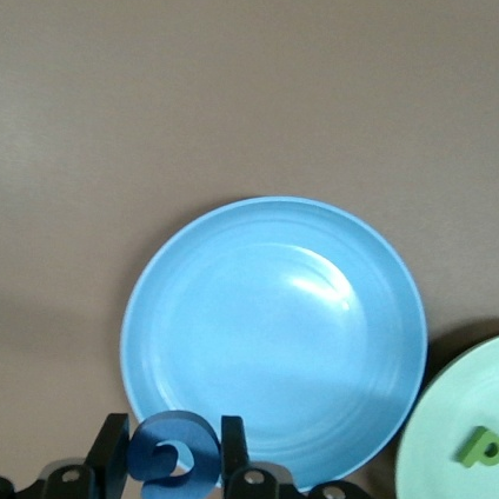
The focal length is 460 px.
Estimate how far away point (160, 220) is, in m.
0.305
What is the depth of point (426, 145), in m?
0.305
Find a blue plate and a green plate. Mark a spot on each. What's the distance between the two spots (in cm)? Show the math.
Blue plate: pixel (275, 317), depth ≈ 31.1 cm
Green plate: pixel (485, 479), depth ≈ 33.2 cm
Offset across the image ≈ 19.9 cm
Depth offset = 33.2 - 31.1 = 2.1 cm
Total distance = √(offset across the image² + depth offset²) = √(19.9² + 2.1²) = 20.0 cm
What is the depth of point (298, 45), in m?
0.295
